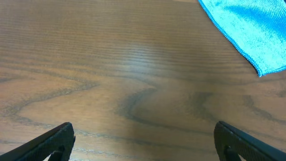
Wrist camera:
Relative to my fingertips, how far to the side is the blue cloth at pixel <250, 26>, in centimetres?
18.6 cm right
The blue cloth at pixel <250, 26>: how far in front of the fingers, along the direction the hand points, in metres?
approx. 0.193 m
